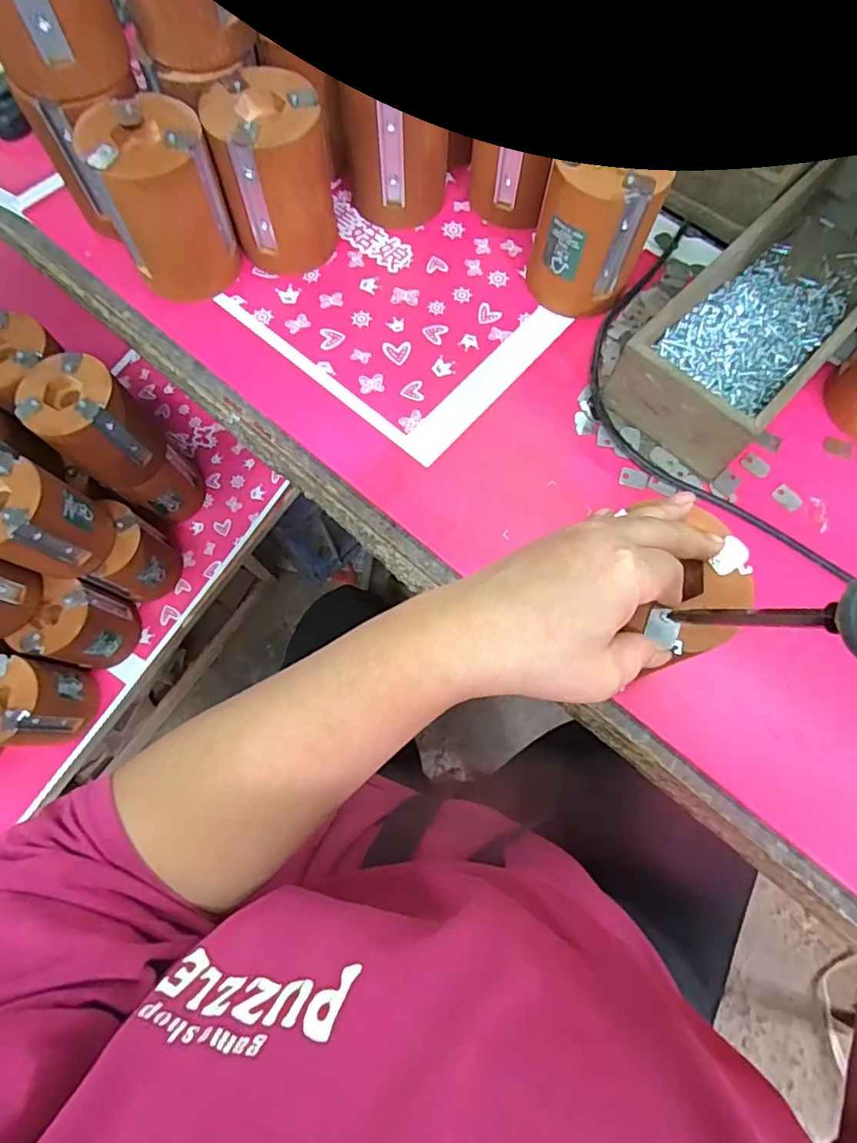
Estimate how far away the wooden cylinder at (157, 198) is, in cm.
39.9
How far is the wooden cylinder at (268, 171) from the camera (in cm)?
41.3
